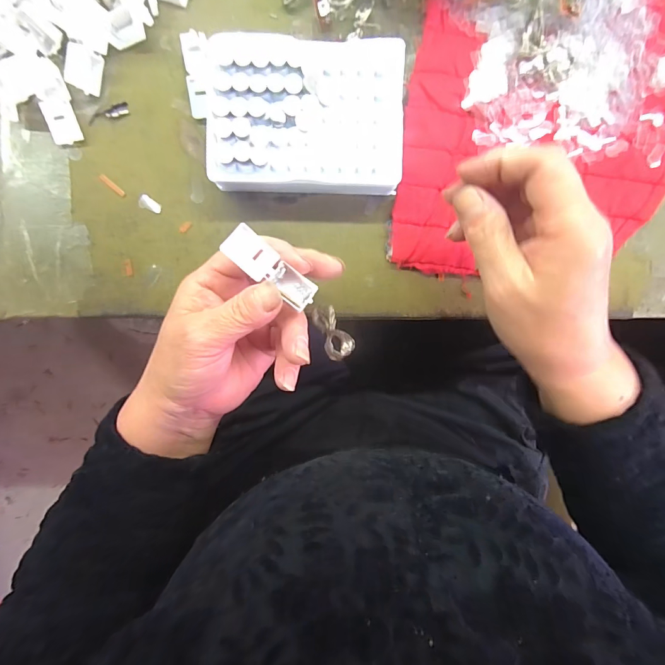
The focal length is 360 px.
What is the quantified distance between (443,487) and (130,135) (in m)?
0.328

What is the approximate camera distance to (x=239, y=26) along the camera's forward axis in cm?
27.4

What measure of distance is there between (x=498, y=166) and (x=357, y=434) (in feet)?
0.859

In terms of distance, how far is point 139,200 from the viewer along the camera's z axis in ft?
0.909

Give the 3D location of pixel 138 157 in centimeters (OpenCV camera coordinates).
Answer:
(-14.9, -13.4, 27.7)

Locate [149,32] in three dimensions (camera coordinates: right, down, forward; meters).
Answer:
(-0.136, -0.222, 0.268)

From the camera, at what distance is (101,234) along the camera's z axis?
277mm

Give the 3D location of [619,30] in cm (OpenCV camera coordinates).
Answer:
(21.1, -22.3, 26.7)

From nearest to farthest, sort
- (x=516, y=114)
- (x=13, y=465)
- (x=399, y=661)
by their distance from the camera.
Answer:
(x=399, y=661) < (x=516, y=114) < (x=13, y=465)

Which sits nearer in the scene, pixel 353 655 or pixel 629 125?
pixel 353 655

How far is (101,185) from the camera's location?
0.901 feet

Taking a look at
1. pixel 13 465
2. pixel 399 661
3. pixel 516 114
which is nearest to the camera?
pixel 399 661

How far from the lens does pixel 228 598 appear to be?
0.155m

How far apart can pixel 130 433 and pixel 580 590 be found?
25.3 centimetres

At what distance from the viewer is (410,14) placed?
0.892 feet

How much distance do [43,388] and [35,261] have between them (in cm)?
98.6

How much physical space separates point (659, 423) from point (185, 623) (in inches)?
9.96

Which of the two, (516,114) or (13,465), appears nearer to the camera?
(516,114)

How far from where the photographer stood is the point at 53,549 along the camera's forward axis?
0.248m

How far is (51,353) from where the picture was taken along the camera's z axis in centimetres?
102.8

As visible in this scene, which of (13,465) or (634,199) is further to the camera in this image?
(13,465)

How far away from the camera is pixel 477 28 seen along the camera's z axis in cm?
26.5

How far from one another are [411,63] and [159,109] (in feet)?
0.629
